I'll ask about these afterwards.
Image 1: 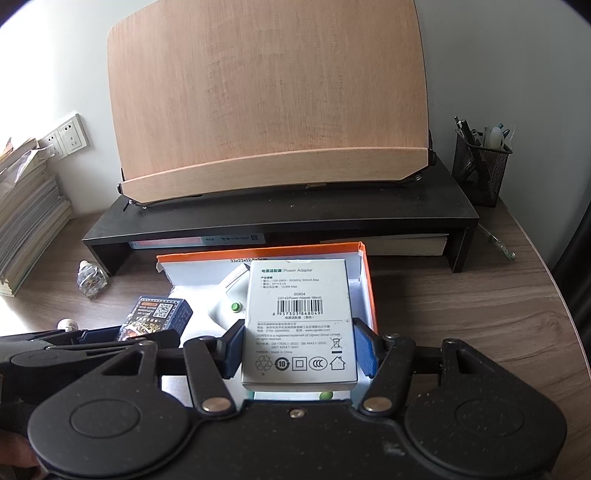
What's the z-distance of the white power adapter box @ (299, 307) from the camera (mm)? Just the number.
134

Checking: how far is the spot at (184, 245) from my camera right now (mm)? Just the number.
370

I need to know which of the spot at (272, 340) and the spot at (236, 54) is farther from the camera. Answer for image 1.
spot at (236, 54)

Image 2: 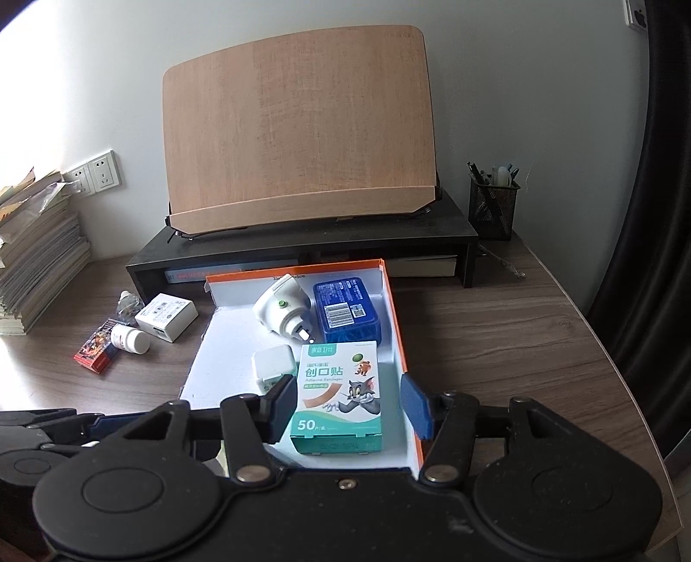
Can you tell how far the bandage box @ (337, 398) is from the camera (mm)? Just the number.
247

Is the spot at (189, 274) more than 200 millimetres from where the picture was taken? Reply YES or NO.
YES

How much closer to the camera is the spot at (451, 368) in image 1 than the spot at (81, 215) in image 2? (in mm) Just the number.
498

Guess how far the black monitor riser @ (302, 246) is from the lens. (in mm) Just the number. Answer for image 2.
378

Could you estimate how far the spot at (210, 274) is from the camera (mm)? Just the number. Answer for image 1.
295

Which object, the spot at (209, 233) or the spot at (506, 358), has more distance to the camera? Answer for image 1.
spot at (209, 233)

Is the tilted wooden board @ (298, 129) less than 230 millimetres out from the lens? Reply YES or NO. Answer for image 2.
NO

